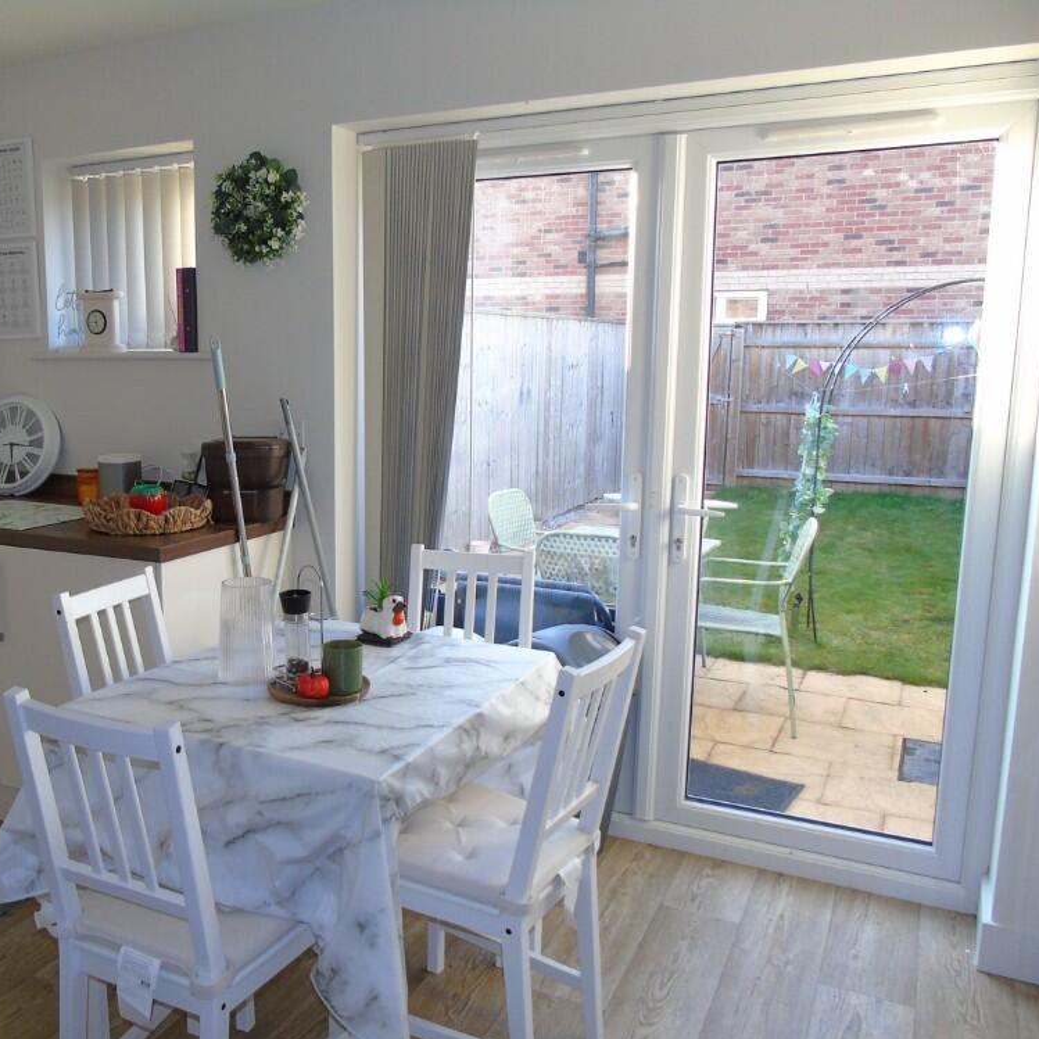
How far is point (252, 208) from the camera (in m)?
2.982
